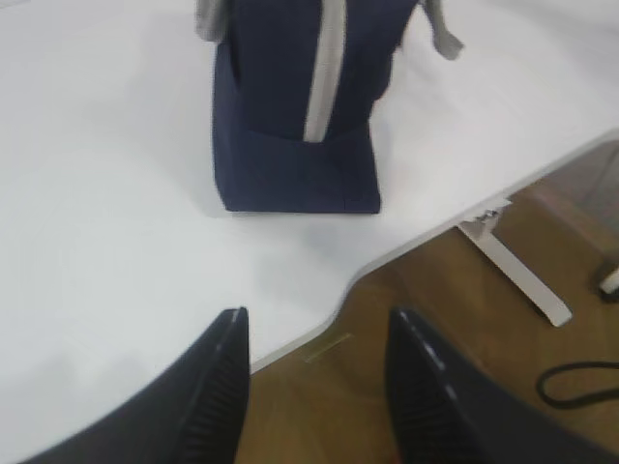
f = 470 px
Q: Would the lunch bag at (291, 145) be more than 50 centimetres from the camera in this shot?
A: Nope.
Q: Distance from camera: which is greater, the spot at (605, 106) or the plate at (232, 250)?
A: I can't find the plate in this picture.
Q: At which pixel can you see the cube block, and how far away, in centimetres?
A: I'd need a view that shows the cube block, and this one doesn't.
